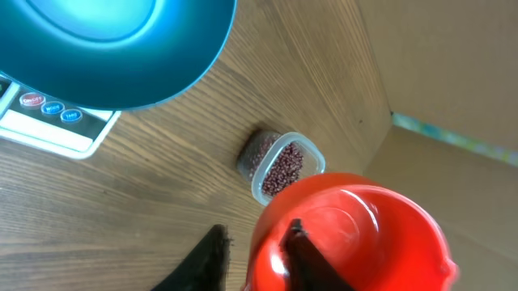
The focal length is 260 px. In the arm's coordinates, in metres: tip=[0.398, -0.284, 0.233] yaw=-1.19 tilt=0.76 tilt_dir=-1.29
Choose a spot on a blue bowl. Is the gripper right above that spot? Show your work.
Blue bowl: at (112, 55)
Going straight down, the gripper lands at: (85, 87)
Gap right in the picture ≈ 0.019 m
Gap up in the picture ≈ 0.033 m
Picture right, in the arm's axes = (cos(yaw), sin(yaw)) = (cos(-1.19), sin(-1.19)) = (0.372, -0.928)
Picture up, in the arm's axes = (-sin(yaw), cos(yaw)) = (0.928, 0.372)
Move = gap right × picture right + gap up × picture up = 0.019 × (0.372, -0.928) + 0.033 × (0.928, 0.372) = (0.038, -0.005) m
New position = tip + move = (0.398, -0.284) + (0.038, -0.005) = (0.436, -0.289) m
Length of the move = √(0.038² + (-0.005)²) = 0.038 m
Lined up (within 0.02 m)? 0.038 ≥ 0.02, so no
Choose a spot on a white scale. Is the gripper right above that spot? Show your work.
White scale: at (54, 126)
Going straight down, the gripper lands at: (85, 87)
Gap right in the picture ≈ -0.034 m
Gap up in the picture ≈ -0.024 m
Picture right, in the arm's axes = (cos(yaw), sin(yaw)) = (cos(-1.19), sin(-1.19)) = (0.372, -0.928)
Picture up, in the arm's axes = (-sin(yaw), cos(yaw)) = (0.928, 0.372)
Move = gap right × picture right + gap up × picture up = -0.034 × (0.372, -0.928) + (-0.024) × (0.928, 0.372) = (-0.035, 0.023) m
New position = tip + move = (0.398, -0.284) + (-0.035, 0.023) = (0.363, -0.261) m
Length of the move = √((-0.035)² + 0.023²) = 0.042 m
Lined up (within 0.02 m)? 0.042 ≥ 0.02, so no
